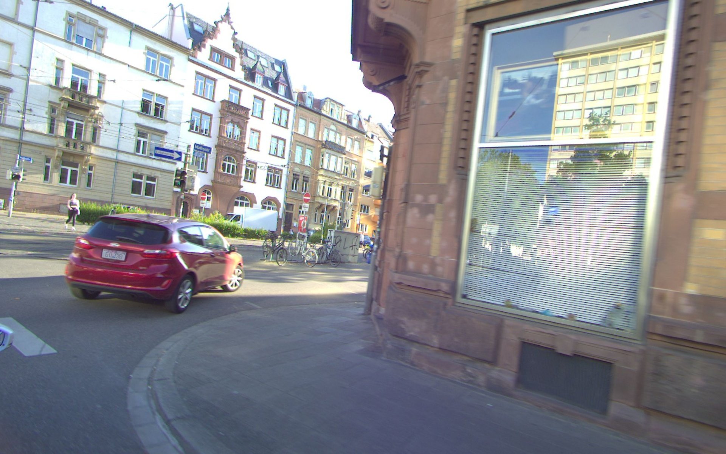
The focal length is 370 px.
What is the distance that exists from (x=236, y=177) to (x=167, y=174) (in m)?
7.26

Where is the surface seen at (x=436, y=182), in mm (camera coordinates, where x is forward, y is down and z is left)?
(4435, -621, -849)

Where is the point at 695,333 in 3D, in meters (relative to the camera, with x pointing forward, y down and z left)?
(3.02, 0.75, -2.67)

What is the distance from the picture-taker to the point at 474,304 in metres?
4.14

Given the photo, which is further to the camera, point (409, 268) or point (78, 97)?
point (78, 97)

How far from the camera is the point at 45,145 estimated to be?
101ft

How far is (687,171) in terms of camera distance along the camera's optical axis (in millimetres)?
3171

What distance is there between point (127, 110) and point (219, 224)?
647 inches

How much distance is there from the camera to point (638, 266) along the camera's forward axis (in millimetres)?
3545

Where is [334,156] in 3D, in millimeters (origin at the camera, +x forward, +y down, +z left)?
(54032, -11313, 4319)

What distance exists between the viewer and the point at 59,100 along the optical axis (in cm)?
3126

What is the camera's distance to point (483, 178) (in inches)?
176

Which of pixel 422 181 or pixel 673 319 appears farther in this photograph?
pixel 422 181

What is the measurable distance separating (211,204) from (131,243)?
39.5 m

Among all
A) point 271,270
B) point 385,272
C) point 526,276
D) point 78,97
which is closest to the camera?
point 526,276

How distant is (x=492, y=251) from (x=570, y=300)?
0.93m

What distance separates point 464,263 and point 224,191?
138ft

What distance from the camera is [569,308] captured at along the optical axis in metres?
3.80

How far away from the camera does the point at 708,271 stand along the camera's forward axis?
10.0ft

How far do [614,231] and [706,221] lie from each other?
67 centimetres

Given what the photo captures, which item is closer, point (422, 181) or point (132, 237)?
point (422, 181)

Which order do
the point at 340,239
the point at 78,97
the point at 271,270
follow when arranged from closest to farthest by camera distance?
the point at 271,270, the point at 340,239, the point at 78,97

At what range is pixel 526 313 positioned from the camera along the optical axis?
3894 millimetres
